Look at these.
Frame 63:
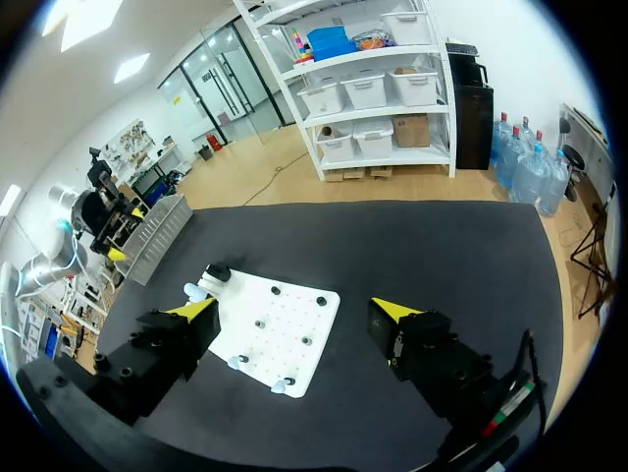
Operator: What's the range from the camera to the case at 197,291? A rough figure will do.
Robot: 32 centimetres.
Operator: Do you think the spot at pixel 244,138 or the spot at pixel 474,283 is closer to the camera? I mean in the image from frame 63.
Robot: The spot at pixel 474,283.
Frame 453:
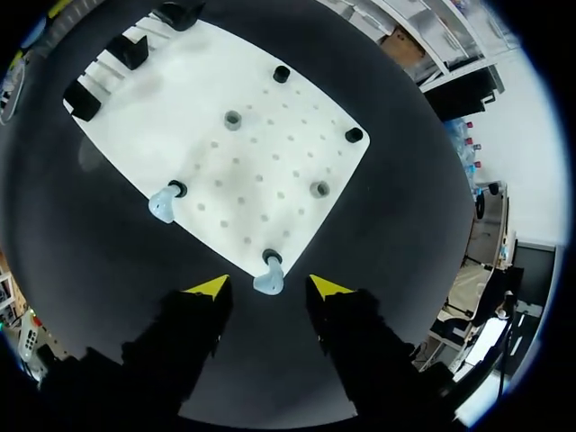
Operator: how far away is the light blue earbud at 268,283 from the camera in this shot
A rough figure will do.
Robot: 10 centimetres.
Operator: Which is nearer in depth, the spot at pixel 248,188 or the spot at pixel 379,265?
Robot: The spot at pixel 248,188.
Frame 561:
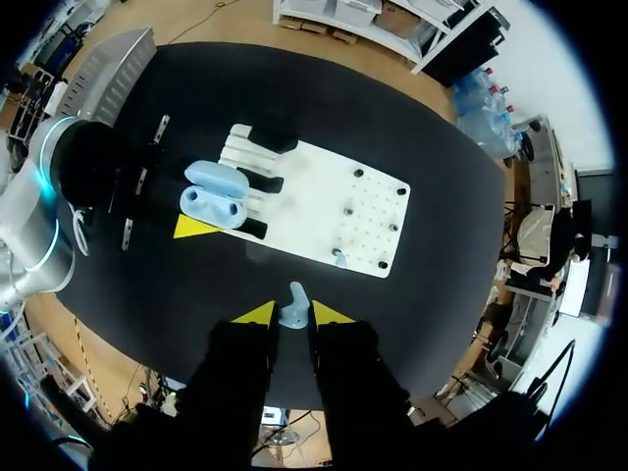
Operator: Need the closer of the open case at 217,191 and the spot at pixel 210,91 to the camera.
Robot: The open case at 217,191.
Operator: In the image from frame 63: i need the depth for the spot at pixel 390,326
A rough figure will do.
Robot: 8 centimetres.
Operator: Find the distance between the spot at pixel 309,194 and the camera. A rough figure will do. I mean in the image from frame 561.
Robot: 29 centimetres.
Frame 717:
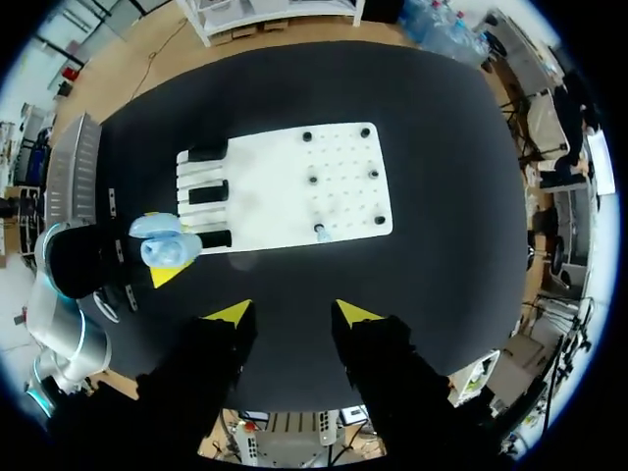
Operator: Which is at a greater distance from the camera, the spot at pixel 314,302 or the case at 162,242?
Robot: The spot at pixel 314,302.
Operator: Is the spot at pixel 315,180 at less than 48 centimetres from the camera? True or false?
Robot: True.
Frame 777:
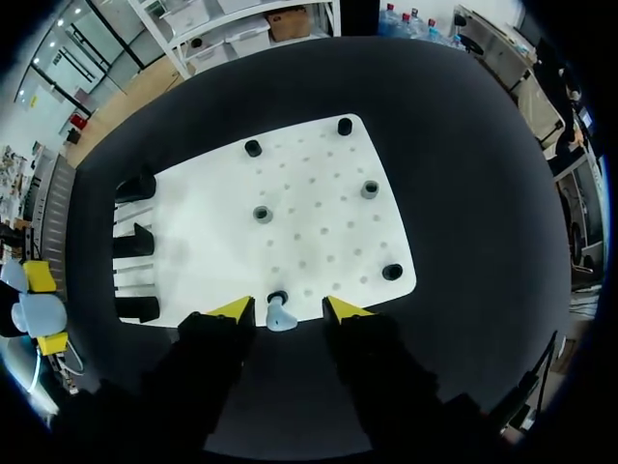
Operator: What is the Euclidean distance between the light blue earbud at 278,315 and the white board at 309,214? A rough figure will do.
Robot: 8 centimetres.
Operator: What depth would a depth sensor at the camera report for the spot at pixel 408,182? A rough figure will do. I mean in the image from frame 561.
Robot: 31 centimetres.
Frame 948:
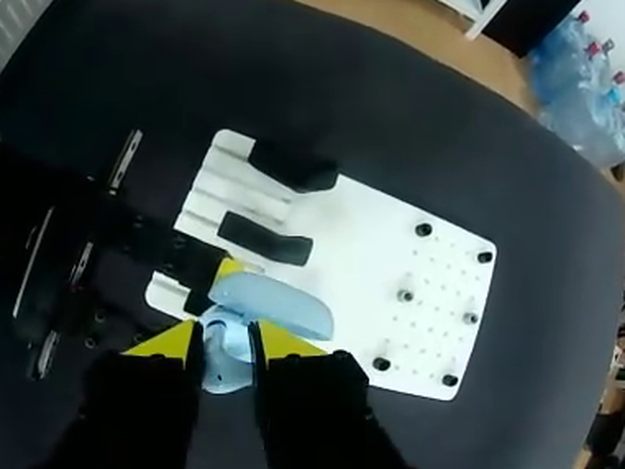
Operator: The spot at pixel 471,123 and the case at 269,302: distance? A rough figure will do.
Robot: 33 centimetres.
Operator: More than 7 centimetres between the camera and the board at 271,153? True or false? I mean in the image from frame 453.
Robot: True.
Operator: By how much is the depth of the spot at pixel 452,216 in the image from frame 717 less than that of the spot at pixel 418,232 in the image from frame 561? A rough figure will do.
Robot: 6 centimetres.
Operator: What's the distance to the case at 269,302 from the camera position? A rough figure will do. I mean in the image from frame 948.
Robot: 12 centimetres.
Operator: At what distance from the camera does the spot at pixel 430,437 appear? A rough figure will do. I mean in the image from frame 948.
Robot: 29 centimetres.
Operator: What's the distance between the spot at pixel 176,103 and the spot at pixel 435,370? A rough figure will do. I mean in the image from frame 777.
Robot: 43 centimetres.
